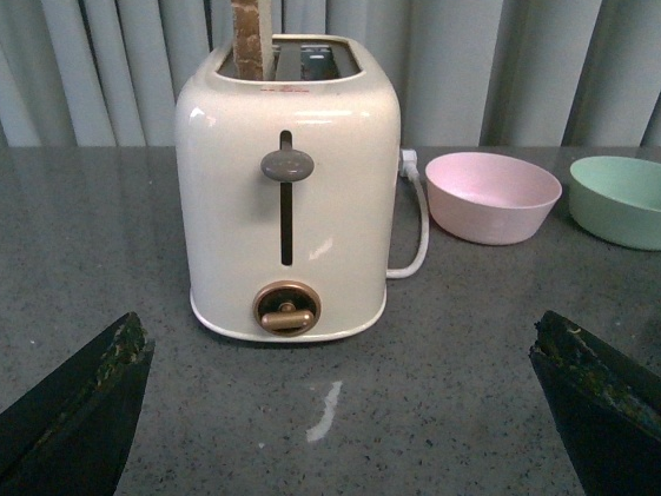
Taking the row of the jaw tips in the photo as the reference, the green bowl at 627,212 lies above it.
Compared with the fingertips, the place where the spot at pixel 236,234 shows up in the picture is higher.
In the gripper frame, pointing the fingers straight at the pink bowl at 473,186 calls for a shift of 0.180 m right and 0.143 m down.
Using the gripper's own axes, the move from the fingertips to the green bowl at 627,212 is 0.273 m right, 0.120 m down and 0.262 m forward.
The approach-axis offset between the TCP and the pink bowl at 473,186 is 0.359 m.
